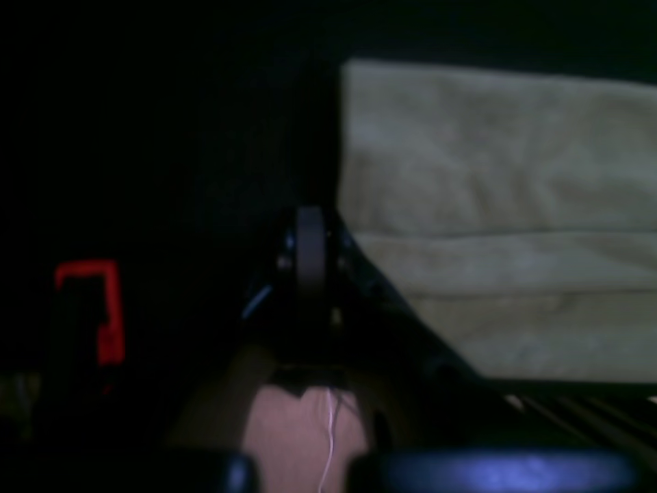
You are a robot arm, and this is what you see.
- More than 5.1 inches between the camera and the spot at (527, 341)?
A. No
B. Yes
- B. Yes
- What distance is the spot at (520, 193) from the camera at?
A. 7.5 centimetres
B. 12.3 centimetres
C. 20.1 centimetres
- C. 20.1 centimetres
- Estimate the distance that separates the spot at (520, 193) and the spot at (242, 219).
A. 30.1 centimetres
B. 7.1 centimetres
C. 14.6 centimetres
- C. 14.6 centimetres
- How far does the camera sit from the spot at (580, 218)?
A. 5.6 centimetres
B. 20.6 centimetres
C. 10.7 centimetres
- B. 20.6 centimetres
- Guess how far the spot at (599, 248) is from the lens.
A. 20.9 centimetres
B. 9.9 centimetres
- A. 20.9 centimetres
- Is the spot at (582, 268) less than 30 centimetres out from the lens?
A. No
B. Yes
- B. Yes
